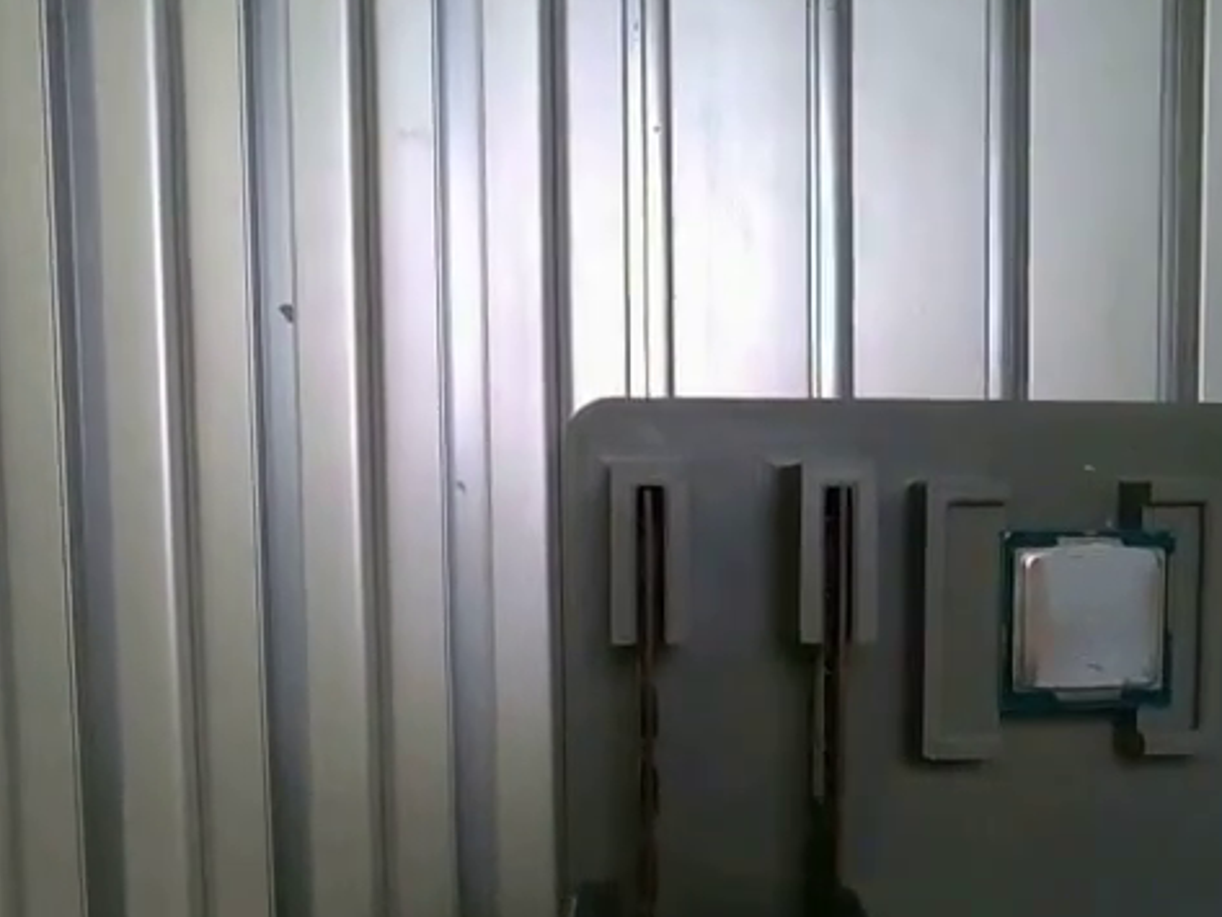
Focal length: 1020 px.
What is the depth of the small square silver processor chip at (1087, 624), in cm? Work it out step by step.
True size ≈ 3.4 cm
Opposite edges: (1087, 535), (1087, 701)
Size in the image = 701 - 535 = 166 px
Depth = focal length × true size / size in the image = 1020 × 3.4 / 166 = 20.9 cm
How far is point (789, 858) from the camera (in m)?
0.22
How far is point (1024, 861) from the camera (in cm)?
22.0
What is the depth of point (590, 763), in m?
0.21
